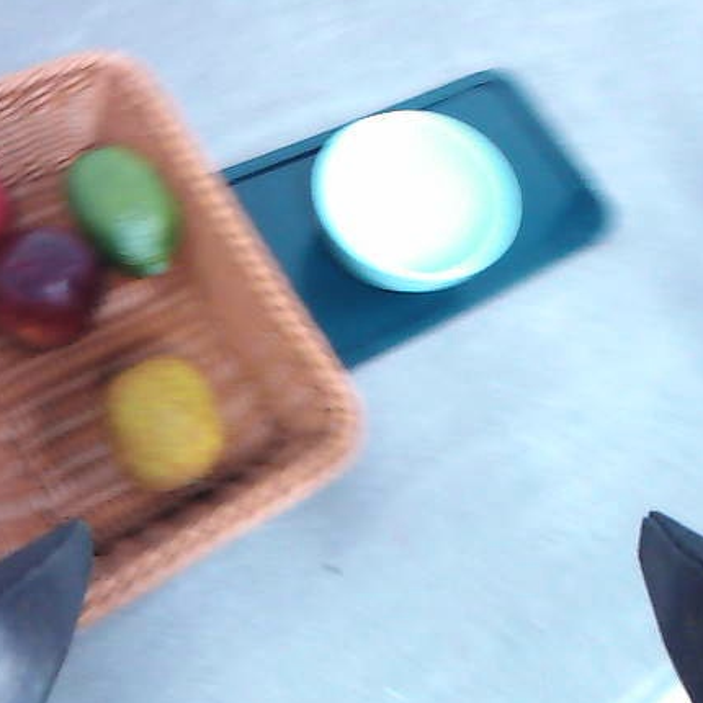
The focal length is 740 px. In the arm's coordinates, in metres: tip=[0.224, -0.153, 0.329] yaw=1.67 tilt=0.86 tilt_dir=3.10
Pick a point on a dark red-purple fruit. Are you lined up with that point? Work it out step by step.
Dark red-purple fruit: pixel (43, 286)
Going straight down, the gripper lands at: (286, 686)
Offset right in the picture ≈ -0.135 m
Offset up in the picture ≈ 0.180 m
Picture right, in the arm's axes = (cos(yaw), sin(yaw)) = (cos(1.67), sin(1.67)) = (-0.099, 0.995)
Picture up, in the arm's axes = (-sin(yaw), cos(yaw)) = (-0.995, -0.099)
Move = offset right × picture right + offset up × picture up = -0.135 × (-0.099, 0.995) + 0.180 × (-0.995, -0.099) = (-0.166, -0.152) m
New position = tip + move = (0.224, -0.153) + (-0.166, -0.152) = (0.058, -0.305) m
Length of the move = √((-0.166)² + (-0.152)²) = 0.225 m
Lined up (within 0.02 m)? 0.225 ≥ 0.02, so no
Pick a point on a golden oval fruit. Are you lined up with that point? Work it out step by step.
Golden oval fruit: pixel (165, 420)
Going straight down, the gripper lands at: (286, 686)
Offset right in the picture ≈ -0.069 m
Offset up in the picture ≈ 0.116 m
Picture right, in the arm's axes = (cos(yaw), sin(yaw)) = (cos(1.67), sin(1.67)) = (-0.099, 0.995)
Picture up, in the arm's axes = (-sin(yaw), cos(yaw)) = (-0.995, -0.099)
Move = offset right × picture right + offset up × picture up = -0.069 × (-0.099, 0.995) + 0.116 × (-0.995, -0.099) = (-0.109, -0.080) m
New position = tip + move = (0.224, -0.153) + (-0.109, -0.080) = (0.115, -0.233) m
Length of the move = √((-0.109)² + (-0.080)²) = 0.135 m
Lined up (within 0.02 m)? 0.135 ≥ 0.02, so no
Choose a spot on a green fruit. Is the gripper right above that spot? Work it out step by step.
Green fruit: pixel (123, 210)
Going straight down, the gripper lands at: (286, 686)
Offset right in the picture ≈ -0.103 m
Offset up in the picture ≈ 0.232 m
Picture right, in the arm's axes = (cos(yaw), sin(yaw)) = (cos(1.67), sin(1.67)) = (-0.099, 0.995)
Picture up, in the arm's axes = (-sin(yaw), cos(yaw)) = (-0.995, -0.099)
Move = offset right × picture right + offset up × picture up = -0.103 × (-0.099, 0.995) + 0.232 × (-0.995, -0.099) = (-0.221, -0.125) m
New position = tip + move = (0.224, -0.153) + (-0.221, -0.125) = (0.003, -0.278) m
Length of the move = √((-0.221)² + (-0.125)²) = 0.254 m
Lined up (within 0.02 m)? 0.254 ≥ 0.02, so no
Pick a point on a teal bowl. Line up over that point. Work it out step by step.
Teal bowl: pixel (416, 200)
Going straight down, the gripper lands at: (286, 686)
Offset right in the picture ≈ 0.073 m
Offset up in the picture ≈ 0.300 m
Picture right, in the arm's axes = (cos(yaw), sin(yaw)) = (cos(1.67), sin(1.67)) = (-0.099, 0.995)
Picture up, in the arm's axes = (-sin(yaw), cos(yaw)) = (-0.995, -0.099)
Move = offset right × picture right + offset up × picture up = 0.073 × (-0.099, 0.995) + 0.300 × (-0.995, -0.099) = (-0.306, 0.043) m
New position = tip + move = (0.224, -0.153) + (-0.306, 0.043) = (-0.082, -0.110) m
Length of the move = √((-0.306)² + 0.043²) = 0.309 m
Lined up already (within 0.02 m)? 0.309 ≥ 0.02, so no
